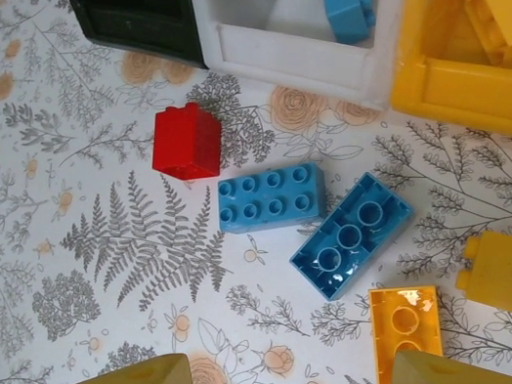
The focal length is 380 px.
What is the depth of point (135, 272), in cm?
27.7
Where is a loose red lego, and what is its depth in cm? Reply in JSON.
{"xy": [187, 142], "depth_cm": 23.7}
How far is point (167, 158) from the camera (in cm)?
24.1
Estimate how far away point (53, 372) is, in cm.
29.4
